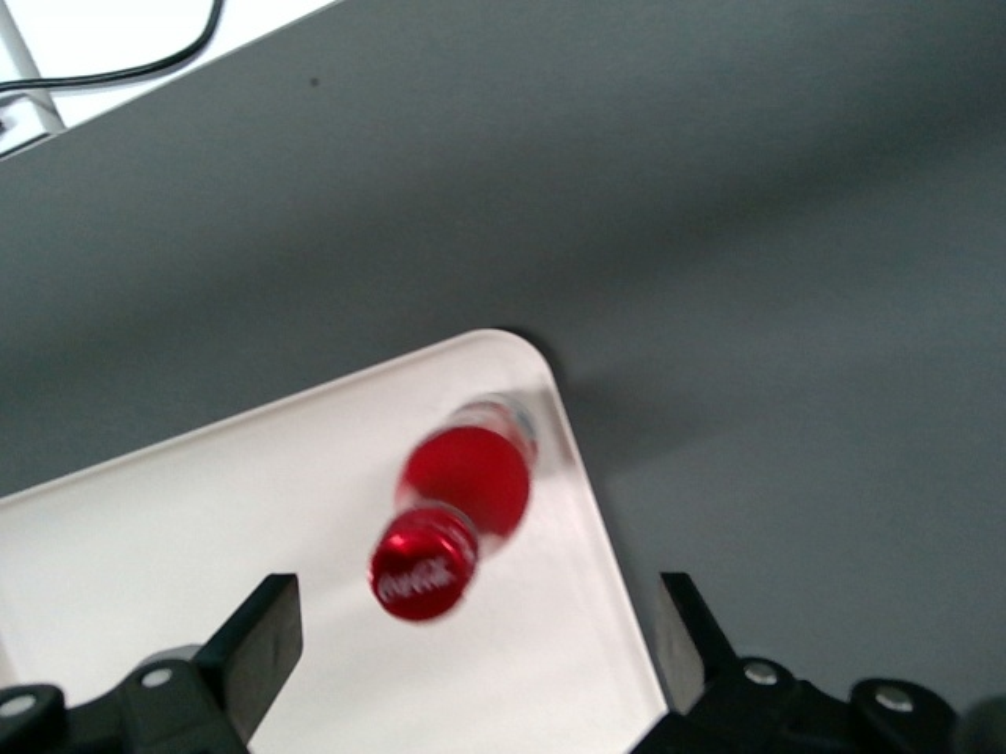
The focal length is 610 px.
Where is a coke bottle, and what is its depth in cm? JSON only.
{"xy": [469, 498], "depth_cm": 20.4}
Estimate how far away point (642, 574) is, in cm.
33.2
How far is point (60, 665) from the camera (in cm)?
35.1
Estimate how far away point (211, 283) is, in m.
0.328
